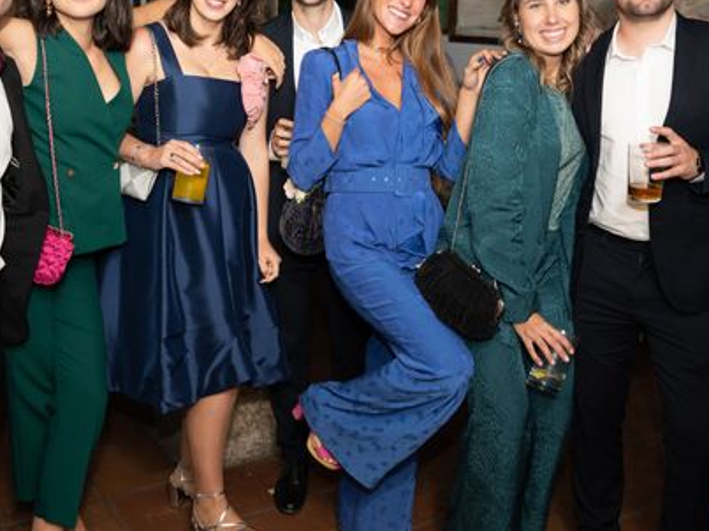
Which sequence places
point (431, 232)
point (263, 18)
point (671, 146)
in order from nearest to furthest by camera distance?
point (671, 146) → point (431, 232) → point (263, 18)

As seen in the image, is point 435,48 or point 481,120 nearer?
point 481,120

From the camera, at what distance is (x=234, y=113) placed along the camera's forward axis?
256 cm

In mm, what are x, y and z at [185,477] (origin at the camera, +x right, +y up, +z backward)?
(-612, -764, -3036)

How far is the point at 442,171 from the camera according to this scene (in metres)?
2.62

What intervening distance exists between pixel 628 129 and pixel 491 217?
530 mm

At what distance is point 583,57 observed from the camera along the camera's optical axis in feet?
8.39

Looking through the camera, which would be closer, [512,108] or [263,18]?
[512,108]

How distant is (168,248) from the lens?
8.21ft

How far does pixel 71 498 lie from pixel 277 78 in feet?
4.77

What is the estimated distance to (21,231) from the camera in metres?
2.08

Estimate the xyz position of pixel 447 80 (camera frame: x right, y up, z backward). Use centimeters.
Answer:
(30, 60, -272)

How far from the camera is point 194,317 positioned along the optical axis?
2.56m

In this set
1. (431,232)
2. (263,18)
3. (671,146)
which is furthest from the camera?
(263,18)

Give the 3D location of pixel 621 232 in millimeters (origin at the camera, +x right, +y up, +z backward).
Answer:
(780, 97, -2513)

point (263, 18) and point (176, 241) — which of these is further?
point (263, 18)

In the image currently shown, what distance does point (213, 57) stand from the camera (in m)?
2.56

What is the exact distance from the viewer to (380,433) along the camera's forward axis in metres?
2.55

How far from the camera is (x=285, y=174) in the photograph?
2.95 m

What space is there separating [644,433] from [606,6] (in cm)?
287

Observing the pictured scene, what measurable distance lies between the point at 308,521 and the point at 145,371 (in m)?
0.89

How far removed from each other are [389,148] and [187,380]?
94cm

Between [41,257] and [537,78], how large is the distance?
1.42 meters
